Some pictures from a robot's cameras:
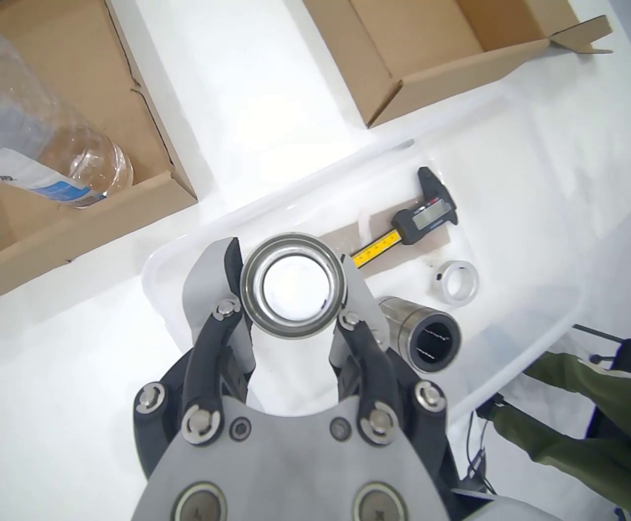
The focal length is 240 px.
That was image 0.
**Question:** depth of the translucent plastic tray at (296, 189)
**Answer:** 23.7 cm

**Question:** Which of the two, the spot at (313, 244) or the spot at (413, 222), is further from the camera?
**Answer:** The spot at (413, 222)

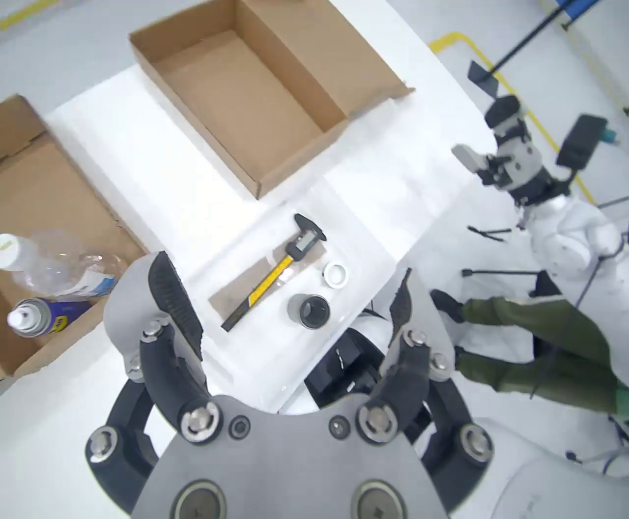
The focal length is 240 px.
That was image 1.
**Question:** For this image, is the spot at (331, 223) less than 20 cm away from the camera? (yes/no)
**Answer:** No

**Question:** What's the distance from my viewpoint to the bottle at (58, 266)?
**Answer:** 20.8 cm

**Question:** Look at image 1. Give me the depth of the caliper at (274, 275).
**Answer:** 39.6 cm

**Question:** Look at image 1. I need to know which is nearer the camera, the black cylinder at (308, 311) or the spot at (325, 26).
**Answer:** The black cylinder at (308, 311)

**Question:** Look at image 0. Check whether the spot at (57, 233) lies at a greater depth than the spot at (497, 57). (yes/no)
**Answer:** No

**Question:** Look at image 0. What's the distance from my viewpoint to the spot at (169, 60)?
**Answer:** 21.8 cm

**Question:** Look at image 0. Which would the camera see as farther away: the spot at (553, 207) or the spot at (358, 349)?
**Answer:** The spot at (553, 207)

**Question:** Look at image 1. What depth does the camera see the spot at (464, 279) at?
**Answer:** 141.0 cm

